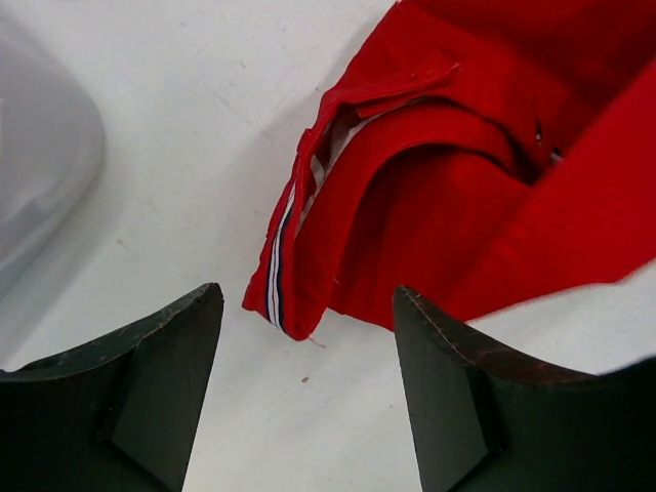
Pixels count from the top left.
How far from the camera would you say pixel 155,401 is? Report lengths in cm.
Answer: Its depth is about 9.3 cm.
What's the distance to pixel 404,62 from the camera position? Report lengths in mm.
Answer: Its depth is about 287 mm.
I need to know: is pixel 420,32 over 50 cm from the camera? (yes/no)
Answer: no
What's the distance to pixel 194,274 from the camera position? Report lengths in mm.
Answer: Maybe 355 mm.
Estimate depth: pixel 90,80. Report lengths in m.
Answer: It's roughly 0.338 m from the lens.
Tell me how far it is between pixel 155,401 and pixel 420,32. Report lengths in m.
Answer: ~0.300 m
